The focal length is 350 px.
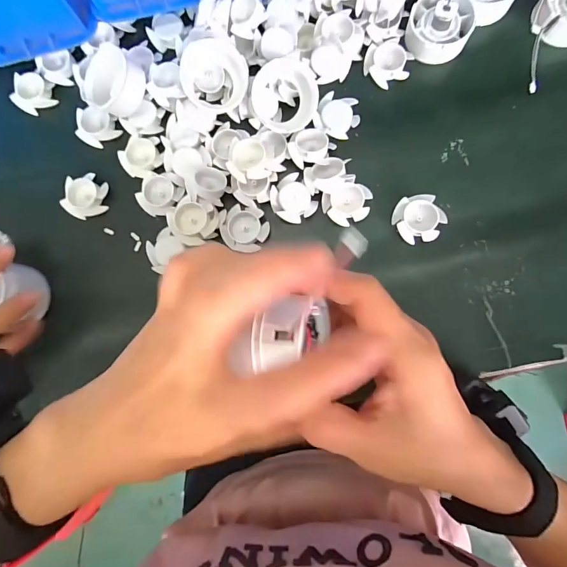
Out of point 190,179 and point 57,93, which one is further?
point 57,93

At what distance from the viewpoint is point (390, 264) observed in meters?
0.310

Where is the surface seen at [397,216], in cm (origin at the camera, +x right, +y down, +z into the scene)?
(9.7, -5.8, 30.1)

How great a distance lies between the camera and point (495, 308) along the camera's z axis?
0.964ft

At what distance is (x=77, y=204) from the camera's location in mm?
322

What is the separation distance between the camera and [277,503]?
14.50 inches

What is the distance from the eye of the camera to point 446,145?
1.018ft

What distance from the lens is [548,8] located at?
11.65 inches

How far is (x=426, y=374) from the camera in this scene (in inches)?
6.34

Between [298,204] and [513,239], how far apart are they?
0.185 meters

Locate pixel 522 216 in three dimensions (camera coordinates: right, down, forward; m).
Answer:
(0.208, -0.059, 0.309)

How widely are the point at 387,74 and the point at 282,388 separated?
1.011 ft

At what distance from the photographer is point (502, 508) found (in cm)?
19.4

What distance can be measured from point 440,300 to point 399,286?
0.036 m

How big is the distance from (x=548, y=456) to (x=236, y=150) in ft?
4.253

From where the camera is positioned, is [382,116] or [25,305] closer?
[25,305]

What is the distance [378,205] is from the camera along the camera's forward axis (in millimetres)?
310

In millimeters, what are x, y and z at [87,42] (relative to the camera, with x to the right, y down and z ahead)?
(-188, -232, 330)

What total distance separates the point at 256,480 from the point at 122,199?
0.322m

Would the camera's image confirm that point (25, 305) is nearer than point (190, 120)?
Yes

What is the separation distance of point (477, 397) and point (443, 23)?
0.999ft
